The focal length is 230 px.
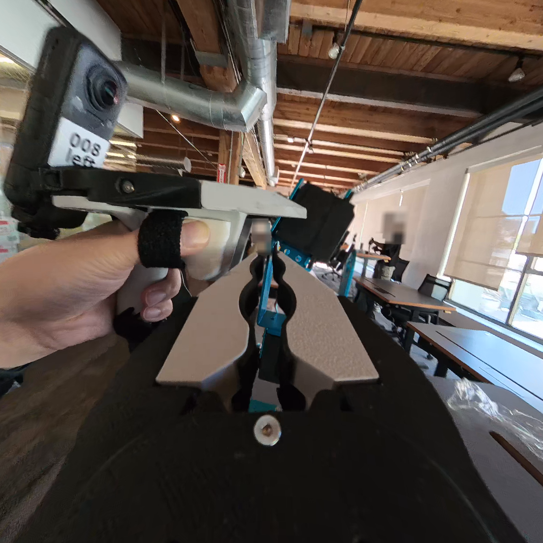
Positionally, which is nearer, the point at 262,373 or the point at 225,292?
the point at 225,292

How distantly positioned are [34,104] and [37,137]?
0.057ft

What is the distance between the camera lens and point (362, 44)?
255.7cm

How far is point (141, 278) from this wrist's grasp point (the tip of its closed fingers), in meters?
0.091

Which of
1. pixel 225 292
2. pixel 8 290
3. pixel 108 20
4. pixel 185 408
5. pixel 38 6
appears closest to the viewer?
pixel 185 408

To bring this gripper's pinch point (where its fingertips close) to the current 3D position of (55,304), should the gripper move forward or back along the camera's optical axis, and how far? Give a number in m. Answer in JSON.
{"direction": "back", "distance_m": 0.028}

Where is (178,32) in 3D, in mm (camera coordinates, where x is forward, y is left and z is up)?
(2644, 1085, 2775)

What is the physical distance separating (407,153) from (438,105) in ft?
6.161

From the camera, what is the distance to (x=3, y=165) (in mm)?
1630

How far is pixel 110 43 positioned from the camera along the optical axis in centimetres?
267.3

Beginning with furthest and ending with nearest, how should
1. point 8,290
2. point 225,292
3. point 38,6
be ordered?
1. point 38,6
2. point 8,290
3. point 225,292

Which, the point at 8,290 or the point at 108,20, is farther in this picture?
the point at 108,20

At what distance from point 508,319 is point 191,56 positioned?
556.8cm

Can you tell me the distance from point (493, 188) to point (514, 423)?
482.5 centimetres

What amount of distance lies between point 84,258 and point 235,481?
0.430ft

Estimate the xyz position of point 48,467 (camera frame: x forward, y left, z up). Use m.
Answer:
(1.172, 1.146, -1.007)

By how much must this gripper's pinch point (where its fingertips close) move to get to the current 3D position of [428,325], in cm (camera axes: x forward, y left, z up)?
(191.9, -143.3, -50.1)

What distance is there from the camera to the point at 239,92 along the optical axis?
240.7 centimetres

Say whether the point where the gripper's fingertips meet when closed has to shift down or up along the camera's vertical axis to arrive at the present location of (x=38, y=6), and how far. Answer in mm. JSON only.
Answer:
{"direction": "up", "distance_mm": 2191}

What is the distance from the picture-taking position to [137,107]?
3.289 m

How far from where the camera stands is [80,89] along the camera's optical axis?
0.452 ft

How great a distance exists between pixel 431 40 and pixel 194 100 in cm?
256.9

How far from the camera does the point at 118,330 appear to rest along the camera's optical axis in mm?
164

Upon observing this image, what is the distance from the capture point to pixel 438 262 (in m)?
4.541

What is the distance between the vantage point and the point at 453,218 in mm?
4316

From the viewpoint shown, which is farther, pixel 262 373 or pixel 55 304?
pixel 262 373

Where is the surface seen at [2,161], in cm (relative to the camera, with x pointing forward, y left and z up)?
(174.4, 205.6, 84.5)
